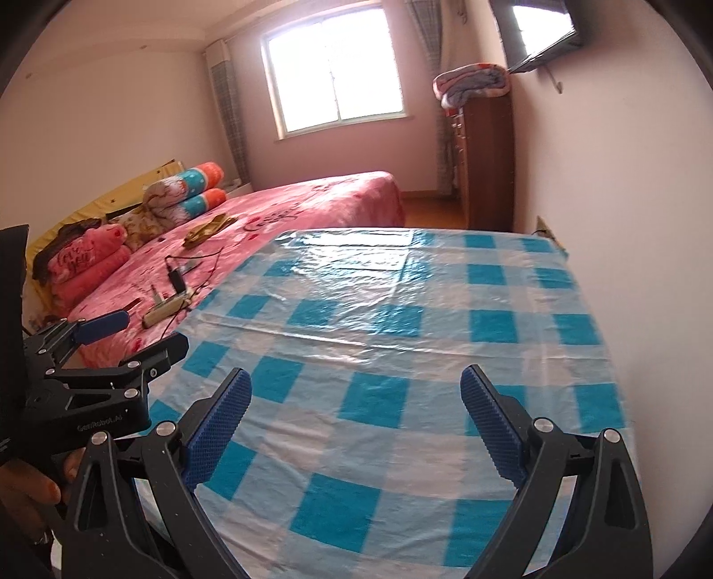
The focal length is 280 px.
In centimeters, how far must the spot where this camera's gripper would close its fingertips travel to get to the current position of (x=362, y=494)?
11.8

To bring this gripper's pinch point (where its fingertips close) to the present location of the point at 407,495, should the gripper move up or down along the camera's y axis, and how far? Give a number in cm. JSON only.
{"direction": "down", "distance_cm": 11.1}

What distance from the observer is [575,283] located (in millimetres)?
317

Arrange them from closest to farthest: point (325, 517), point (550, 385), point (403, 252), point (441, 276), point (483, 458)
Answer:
point (325, 517) → point (483, 458) → point (550, 385) → point (441, 276) → point (403, 252)

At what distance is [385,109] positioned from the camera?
7.465 ft

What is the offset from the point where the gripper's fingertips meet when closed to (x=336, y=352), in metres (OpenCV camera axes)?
(-0.025, 0.026, 0.164)

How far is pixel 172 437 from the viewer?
6.1 centimetres

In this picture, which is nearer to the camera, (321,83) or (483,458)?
(483,458)

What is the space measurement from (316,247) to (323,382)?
31.9 cm

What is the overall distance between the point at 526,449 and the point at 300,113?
3260 millimetres

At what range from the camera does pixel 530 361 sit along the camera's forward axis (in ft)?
0.77

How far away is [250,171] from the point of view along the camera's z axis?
2.91 m

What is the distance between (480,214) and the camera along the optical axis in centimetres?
154.1

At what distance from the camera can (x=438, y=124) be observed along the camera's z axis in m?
2.09

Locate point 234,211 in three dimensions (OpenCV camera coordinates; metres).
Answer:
(-0.799, -0.537, 1.582)

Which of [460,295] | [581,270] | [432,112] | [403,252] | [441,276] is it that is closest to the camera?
[460,295]

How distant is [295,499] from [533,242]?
1.720 ft

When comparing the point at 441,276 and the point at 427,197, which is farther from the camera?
the point at 427,197

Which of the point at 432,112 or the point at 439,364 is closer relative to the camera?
the point at 439,364

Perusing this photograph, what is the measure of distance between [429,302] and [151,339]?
636 millimetres

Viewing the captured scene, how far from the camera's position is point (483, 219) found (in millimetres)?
1557

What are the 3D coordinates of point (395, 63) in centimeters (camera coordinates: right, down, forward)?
(33.7, -217.4, 187.7)

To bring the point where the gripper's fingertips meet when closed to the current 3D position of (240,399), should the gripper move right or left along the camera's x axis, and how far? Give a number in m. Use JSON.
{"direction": "left", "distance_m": 0.050}

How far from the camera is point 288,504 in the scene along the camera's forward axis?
16.1 cm

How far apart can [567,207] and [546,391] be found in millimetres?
850

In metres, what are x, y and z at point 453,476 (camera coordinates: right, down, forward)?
(0.071, 0.137, 0.165)

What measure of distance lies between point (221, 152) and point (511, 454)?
11.858ft
